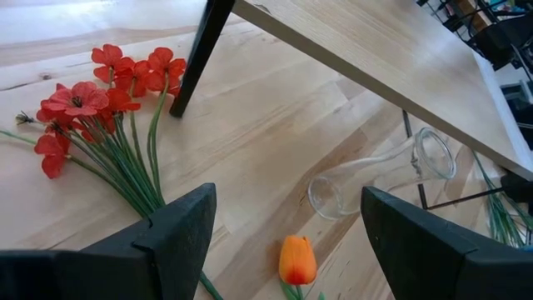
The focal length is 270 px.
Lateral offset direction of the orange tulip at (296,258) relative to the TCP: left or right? Right.
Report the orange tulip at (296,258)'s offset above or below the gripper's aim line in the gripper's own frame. You'd move 4.8 in down.
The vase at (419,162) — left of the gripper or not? no
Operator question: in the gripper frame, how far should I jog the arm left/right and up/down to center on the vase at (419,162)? Go 4.8 in right and 1.3 in down.
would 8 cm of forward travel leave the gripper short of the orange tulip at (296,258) yes
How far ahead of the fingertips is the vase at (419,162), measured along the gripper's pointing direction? 4.8 in along the approach axis.
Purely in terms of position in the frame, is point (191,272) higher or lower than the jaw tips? In the frame, point (191,272) appears lower than the jaw tips.
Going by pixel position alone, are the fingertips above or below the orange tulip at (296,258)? In the image, the fingertips are above the orange tulip at (296,258).
